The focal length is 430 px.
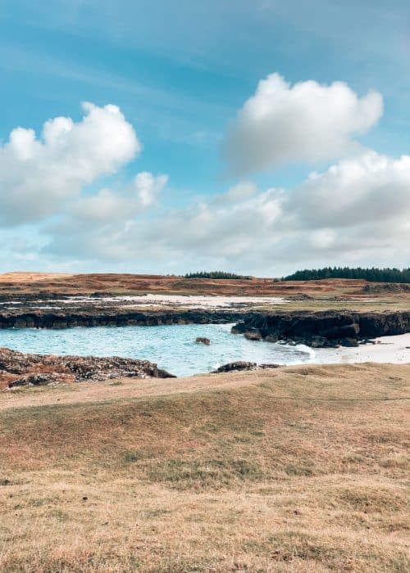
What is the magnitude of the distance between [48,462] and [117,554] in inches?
320

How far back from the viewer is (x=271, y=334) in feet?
220

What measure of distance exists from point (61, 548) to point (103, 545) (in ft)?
2.73

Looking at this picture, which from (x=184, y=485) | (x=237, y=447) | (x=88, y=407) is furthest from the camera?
(x=88, y=407)

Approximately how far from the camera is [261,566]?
812 cm

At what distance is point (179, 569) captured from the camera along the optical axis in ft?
26.4

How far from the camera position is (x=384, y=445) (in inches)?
659

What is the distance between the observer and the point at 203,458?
15656mm

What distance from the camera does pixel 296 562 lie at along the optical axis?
832 centimetres

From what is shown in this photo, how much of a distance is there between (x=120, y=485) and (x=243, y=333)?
58.8 meters

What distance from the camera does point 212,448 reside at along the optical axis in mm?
16703

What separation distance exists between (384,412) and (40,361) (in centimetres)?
2989

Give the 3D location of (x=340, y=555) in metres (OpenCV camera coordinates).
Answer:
(2.76, 5.48, 8.68)

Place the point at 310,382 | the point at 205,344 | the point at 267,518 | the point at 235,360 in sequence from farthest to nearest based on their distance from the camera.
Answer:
1. the point at 205,344
2. the point at 235,360
3. the point at 310,382
4. the point at 267,518

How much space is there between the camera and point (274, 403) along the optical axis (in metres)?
22.1

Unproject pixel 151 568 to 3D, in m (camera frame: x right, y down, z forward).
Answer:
(-1.02, 5.35, 8.09)

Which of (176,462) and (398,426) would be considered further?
(398,426)

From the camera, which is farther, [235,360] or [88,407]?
[235,360]

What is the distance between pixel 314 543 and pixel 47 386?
23.8 m

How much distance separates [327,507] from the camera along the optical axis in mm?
11602

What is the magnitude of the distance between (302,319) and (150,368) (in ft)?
116

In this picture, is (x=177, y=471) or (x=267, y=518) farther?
(x=177, y=471)

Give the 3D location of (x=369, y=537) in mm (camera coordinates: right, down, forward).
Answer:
(3740, 5717, 9711)
